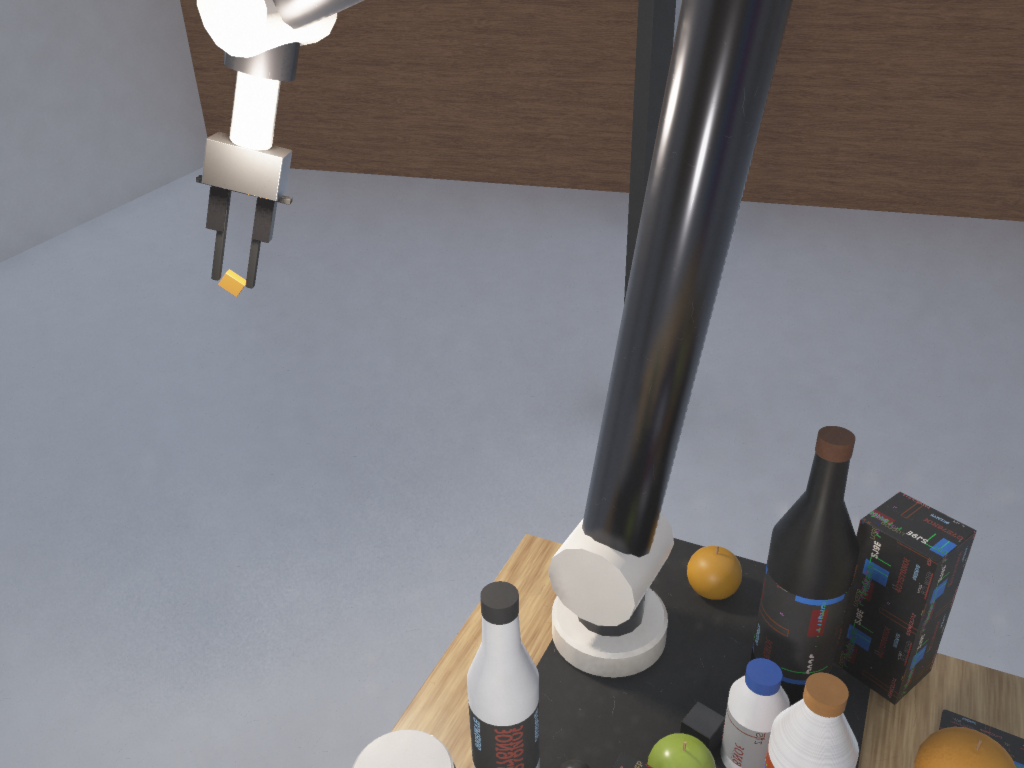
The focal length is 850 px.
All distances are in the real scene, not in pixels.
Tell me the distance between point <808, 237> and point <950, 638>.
The direct distance between point <808, 237> and point <950, 638> works out to 2.24 metres.
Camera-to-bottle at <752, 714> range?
Looking through the camera, the bottle at <752, 714> is about 0.74 metres away.
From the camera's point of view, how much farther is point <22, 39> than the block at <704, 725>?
With the block at <704, 725> set to zero depth, point <22, 39> sits at 2.72 metres.
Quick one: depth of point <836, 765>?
Relative to the camera, point <836, 765> sits at a depth of 0.63 metres.
